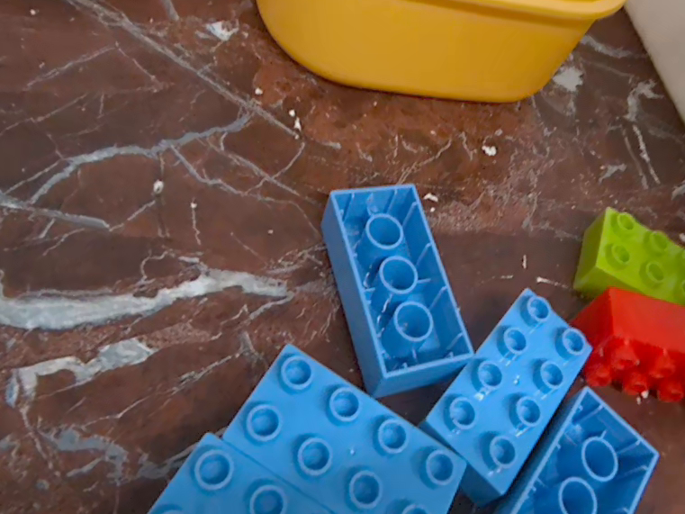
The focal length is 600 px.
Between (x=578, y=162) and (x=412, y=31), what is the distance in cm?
10.6

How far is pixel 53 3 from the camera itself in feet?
0.83

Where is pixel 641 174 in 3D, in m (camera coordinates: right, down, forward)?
(0.150, -0.039, 0.284)

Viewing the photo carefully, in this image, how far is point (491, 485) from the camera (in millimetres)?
176

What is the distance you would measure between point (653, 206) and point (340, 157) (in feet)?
0.51

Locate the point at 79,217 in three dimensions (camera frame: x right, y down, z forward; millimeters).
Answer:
(-82, -12, 213)

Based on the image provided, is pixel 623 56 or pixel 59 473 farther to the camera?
pixel 623 56

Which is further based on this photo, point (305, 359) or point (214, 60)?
point (214, 60)

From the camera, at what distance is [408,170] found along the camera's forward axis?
25.3cm

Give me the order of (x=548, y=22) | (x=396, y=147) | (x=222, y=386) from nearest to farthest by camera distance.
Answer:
(x=222, y=386)
(x=548, y=22)
(x=396, y=147)

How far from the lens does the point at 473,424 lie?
17.8 centimetres

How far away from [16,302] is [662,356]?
0.21 metres

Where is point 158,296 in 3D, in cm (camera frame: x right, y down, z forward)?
(-5.6, 1.2, 20.5)

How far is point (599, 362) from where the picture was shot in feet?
0.69

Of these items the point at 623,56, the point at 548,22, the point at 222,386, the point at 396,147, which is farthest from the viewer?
the point at 623,56

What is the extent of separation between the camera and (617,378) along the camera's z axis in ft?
0.71

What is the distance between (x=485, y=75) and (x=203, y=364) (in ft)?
0.52

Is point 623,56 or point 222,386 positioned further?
point 623,56

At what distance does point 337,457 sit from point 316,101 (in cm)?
14.3

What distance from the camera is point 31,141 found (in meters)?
0.22

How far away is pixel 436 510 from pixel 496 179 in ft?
0.46

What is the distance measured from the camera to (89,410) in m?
0.18

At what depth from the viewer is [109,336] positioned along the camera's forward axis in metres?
0.20
